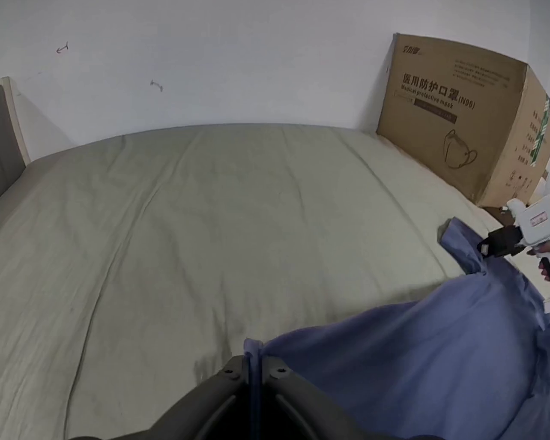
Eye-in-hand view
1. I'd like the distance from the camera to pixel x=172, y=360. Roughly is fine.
19 cm.
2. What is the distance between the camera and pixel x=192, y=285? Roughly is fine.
26 cm.
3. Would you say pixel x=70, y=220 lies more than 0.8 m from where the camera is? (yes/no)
No.
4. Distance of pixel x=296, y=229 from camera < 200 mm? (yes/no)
No.
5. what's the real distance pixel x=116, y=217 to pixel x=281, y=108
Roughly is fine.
76 cm.
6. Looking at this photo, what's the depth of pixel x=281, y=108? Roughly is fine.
90 cm.
